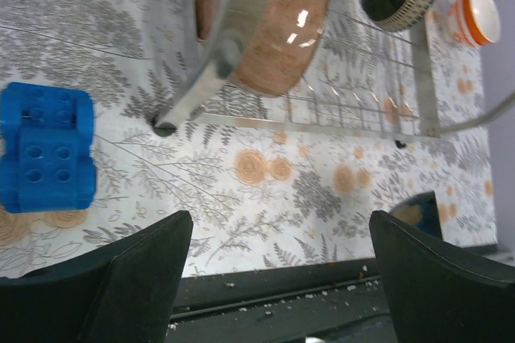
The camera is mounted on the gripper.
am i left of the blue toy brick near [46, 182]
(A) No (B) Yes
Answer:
(A)
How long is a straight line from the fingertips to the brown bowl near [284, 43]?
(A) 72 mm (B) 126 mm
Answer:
(B)
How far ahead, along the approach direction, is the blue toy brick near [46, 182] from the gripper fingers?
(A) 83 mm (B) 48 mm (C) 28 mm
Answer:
(B)
